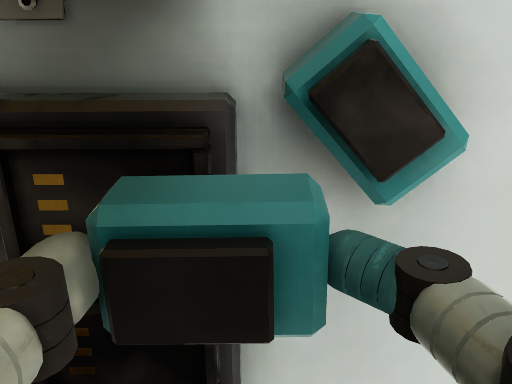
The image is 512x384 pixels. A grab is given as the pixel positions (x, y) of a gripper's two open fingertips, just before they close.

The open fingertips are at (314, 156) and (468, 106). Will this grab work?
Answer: Yes

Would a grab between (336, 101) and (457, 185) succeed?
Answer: No

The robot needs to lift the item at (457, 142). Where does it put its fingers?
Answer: [[312, 159], [438, 58]]

